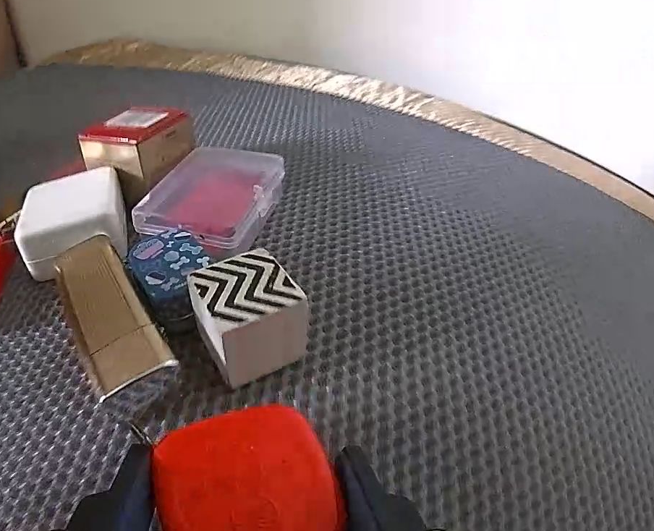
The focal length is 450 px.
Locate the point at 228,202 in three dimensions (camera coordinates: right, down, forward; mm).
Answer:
(-44, -29, 197)

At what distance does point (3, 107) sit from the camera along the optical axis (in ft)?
1.288

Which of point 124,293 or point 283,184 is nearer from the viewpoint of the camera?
point 124,293

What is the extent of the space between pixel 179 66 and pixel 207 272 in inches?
15.95

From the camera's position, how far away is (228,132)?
310mm

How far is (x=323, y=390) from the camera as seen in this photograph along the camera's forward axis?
150mm

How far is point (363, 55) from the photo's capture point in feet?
1.393

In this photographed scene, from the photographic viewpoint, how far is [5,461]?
11.1cm

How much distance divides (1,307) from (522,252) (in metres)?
0.265

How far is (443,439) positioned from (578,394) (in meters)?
0.070

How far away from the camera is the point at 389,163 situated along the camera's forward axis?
286mm

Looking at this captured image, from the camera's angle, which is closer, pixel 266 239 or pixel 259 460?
pixel 259 460

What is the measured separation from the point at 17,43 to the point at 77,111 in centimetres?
59.6

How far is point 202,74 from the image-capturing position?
17.01 inches

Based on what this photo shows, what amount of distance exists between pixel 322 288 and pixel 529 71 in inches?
12.48

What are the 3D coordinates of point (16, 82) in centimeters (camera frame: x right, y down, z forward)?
(-40.7, -28.0, 47.0)

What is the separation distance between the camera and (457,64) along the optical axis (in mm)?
383

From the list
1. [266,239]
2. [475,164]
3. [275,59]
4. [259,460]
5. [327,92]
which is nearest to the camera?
[259,460]

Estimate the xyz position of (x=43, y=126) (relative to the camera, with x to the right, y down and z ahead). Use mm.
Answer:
(-248, -139, 332)

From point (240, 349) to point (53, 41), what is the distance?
80.3cm

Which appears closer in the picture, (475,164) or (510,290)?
(510,290)

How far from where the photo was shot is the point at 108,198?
0.185 m

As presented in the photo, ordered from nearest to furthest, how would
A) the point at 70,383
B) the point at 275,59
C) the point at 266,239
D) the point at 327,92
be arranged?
the point at 70,383, the point at 266,239, the point at 327,92, the point at 275,59
